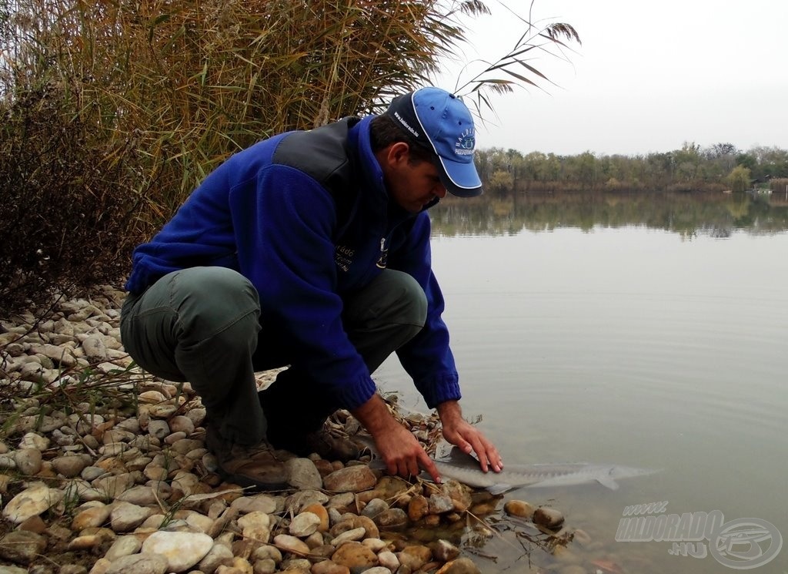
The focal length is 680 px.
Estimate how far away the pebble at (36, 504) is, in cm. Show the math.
Endpoints: (5, 519), (54, 488)
Physical size ~ 15.9 cm
Apparent size = sqrt((54 - 5)**2 + (519 - 488)**2) = 58 px
Distance = focal length * physical size / apparent size = 680 * 15.9 / 58 = 186.4 cm
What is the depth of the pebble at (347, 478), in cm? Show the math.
Endpoints: (323, 484), (376, 475)
Physical size ~ 18.3 cm
Apparent size = sqrt((376 - 323)**2 + (484 - 475)**2) = 54 px
Distance = focal length * physical size / apparent size = 680 * 18.3 / 54 = 230.4 cm
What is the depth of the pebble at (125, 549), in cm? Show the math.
Endpoints: (105, 553), (142, 540)
Physical size ~ 9.8 cm
Apparent size = sqrt((142 - 105)**2 + (553 - 540)**2) = 39 px
Distance = focal length * physical size / apparent size = 680 * 9.8 / 39 = 170.9 cm
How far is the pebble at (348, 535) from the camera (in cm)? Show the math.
Endpoints: (330, 542), (365, 532)
Physical size ~ 10.6 cm
Apparent size = sqrt((365 - 330)**2 + (542 - 532)**2) = 36 px
Distance = focal length * physical size / apparent size = 680 * 10.6 / 36 = 200.2 cm
